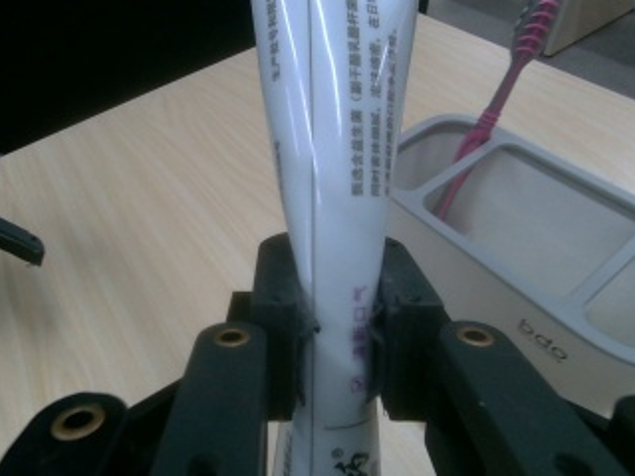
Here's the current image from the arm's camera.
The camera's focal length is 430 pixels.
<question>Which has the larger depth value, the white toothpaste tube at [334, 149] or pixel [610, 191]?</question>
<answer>Comparing the white toothpaste tube at [334, 149] with pixel [610, 191], the object at greater depth is pixel [610, 191].</answer>
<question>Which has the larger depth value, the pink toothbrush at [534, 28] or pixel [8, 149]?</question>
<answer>Comparing the pink toothbrush at [534, 28] with pixel [8, 149], the object at greater depth is pixel [8, 149].</answer>
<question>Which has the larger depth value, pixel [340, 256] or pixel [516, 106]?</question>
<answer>Comparing pixel [340, 256] with pixel [516, 106], the object at greater depth is pixel [516, 106].</answer>
